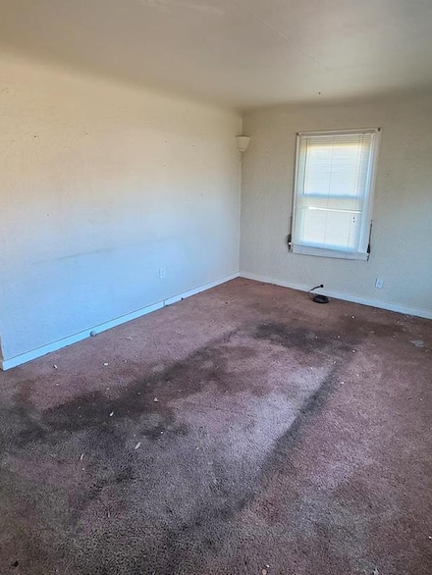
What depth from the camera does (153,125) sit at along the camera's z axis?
3.41 m

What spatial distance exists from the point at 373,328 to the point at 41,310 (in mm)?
3096

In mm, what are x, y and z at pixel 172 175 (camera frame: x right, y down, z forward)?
(-480, -1266, 3742)

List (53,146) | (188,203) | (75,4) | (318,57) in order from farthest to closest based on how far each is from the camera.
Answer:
(188,203), (53,146), (318,57), (75,4)

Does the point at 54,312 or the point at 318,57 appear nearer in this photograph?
the point at 318,57

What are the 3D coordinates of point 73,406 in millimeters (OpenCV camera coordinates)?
(-941, 776, 2404)

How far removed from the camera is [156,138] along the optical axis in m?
3.47

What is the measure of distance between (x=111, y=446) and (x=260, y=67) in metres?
2.74

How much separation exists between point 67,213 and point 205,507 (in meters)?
2.42

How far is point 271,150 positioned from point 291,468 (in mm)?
3717

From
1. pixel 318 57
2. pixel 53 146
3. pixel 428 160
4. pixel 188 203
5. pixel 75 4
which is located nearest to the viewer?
pixel 75 4

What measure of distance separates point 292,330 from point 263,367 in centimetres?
76

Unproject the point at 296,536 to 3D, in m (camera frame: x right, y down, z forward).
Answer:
(0.35, 1.05, 1.55)

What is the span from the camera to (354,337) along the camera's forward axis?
10.7 ft

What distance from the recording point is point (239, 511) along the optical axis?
1666 millimetres

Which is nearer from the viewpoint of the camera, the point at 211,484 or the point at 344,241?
the point at 211,484

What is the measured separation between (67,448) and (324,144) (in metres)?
3.87

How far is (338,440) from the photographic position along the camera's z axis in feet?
6.81

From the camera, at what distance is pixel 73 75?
8.81 feet

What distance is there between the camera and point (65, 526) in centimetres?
162

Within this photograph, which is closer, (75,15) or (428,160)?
(75,15)

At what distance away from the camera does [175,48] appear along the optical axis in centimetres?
207

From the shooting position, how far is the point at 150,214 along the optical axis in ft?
11.9
